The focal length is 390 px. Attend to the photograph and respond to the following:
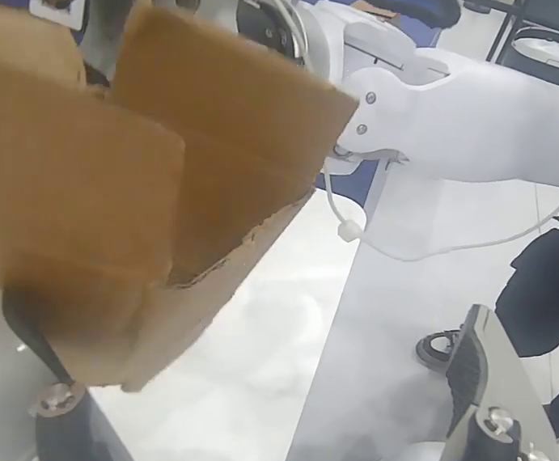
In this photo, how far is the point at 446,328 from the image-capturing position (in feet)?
4.32

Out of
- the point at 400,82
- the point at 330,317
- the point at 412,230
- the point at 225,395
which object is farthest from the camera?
the point at 412,230

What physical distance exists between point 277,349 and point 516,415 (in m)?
0.37

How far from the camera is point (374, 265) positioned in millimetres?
1517

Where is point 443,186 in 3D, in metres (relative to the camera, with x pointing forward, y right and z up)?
(1.923, 0.801, 0.213)

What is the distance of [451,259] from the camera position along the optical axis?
1.57 m

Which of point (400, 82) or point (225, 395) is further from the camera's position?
point (225, 395)

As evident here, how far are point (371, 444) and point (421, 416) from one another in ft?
0.60

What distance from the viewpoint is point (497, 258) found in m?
1.60

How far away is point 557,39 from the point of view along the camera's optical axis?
9.263ft

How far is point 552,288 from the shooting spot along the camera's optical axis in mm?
752

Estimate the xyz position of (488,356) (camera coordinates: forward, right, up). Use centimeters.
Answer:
(9.8, 5.6, -3.3)

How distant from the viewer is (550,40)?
108.13 inches

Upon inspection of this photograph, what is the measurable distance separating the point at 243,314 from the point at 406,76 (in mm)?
314

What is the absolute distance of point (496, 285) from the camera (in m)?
1.48

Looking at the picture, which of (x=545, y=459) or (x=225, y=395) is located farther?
(x=225, y=395)

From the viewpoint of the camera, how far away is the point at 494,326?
10.9 centimetres

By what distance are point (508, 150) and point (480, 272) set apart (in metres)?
1.40

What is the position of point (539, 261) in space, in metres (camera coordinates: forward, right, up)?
(0.783, 0.540, -0.062)

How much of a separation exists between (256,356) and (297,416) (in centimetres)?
8.4

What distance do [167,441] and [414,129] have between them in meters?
0.35

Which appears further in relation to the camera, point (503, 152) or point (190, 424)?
point (190, 424)

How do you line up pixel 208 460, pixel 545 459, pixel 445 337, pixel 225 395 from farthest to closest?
pixel 445 337 → pixel 225 395 → pixel 208 460 → pixel 545 459
